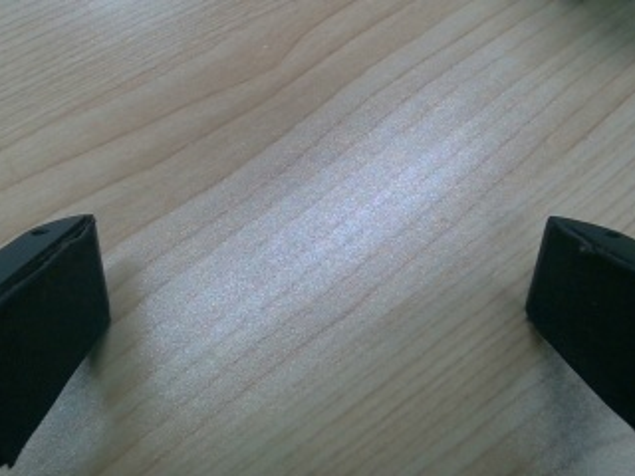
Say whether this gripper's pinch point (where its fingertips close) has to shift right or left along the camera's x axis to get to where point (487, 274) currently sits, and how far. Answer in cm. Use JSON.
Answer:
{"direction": "right", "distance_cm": 3.7}

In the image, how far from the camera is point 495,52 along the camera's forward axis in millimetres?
132

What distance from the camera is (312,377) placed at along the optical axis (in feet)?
0.30

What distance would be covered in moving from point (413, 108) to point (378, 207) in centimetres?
3.3

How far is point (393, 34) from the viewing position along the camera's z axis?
0.13 m

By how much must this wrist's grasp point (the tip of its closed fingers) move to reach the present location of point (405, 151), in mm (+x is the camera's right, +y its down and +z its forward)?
(21, -25, 4)

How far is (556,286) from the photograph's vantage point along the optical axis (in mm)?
82

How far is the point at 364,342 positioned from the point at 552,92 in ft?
0.30

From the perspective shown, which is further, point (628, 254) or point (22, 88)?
point (22, 88)

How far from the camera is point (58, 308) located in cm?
6.8

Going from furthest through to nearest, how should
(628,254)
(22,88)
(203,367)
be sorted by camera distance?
(22,88) > (203,367) > (628,254)

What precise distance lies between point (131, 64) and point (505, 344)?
4.84 inches

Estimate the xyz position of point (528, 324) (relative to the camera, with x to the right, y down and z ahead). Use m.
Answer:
(0.048, 0.020, 0.101)

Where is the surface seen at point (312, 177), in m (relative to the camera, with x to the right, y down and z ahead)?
(-0.001, -0.016, 0.111)

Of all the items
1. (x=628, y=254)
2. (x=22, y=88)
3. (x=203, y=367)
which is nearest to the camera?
(x=628, y=254)

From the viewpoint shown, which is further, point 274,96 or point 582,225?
point 274,96

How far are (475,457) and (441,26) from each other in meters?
0.12

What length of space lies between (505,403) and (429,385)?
0.053 ft

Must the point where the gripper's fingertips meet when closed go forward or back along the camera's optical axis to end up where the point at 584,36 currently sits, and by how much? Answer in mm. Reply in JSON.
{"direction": "forward", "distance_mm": 24}

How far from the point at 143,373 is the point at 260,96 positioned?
78 millimetres

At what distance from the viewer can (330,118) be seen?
11.8 centimetres

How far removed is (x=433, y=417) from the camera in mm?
92

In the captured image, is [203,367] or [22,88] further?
[22,88]

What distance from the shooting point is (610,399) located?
0.240 ft

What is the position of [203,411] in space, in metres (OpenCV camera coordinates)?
(-0.024, 0.036, 0.088)

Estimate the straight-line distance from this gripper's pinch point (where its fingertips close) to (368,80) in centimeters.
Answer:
5.0

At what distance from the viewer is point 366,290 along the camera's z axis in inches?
3.97
